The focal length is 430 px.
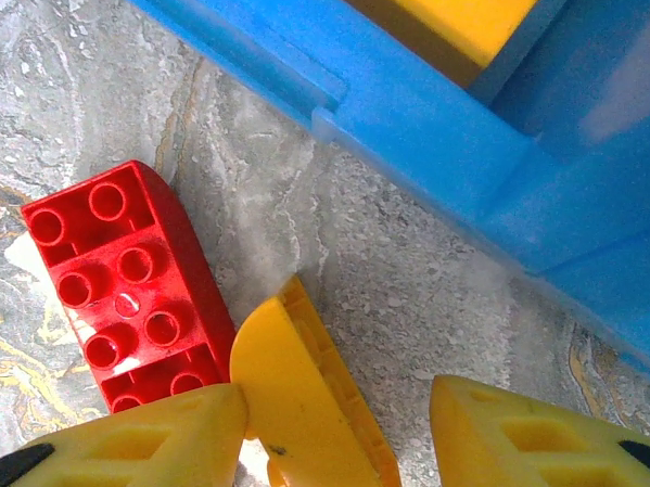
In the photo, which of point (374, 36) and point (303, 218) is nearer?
point (374, 36)

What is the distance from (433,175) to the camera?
6.1 cm

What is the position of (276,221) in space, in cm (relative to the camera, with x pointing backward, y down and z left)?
(-11.9, -0.6, 1.4)

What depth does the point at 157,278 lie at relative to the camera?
0.103 m

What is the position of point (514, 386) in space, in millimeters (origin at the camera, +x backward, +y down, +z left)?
(-121, 41, -55)

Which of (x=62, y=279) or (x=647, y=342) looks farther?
(x=62, y=279)

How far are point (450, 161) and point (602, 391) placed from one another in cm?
10.1

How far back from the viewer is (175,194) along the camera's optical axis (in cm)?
11.8

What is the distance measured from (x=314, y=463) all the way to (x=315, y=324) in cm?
3.3

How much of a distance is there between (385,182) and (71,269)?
0.083 meters

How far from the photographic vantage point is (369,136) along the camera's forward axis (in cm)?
6.2

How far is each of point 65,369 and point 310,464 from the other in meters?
0.082

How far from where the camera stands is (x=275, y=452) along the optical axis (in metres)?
0.094

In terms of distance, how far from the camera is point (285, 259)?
0.120 meters

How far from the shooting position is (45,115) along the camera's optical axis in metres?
0.120

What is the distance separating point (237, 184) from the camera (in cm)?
11.9

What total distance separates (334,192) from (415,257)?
29mm

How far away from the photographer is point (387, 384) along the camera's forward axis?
0.401 feet

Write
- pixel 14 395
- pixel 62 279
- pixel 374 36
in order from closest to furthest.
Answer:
pixel 374 36, pixel 62 279, pixel 14 395

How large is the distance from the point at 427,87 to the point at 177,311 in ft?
0.251

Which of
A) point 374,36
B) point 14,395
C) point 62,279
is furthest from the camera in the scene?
point 14,395

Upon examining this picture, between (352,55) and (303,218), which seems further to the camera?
(303,218)

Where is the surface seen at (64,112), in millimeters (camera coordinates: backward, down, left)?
(-119, -37, 74)
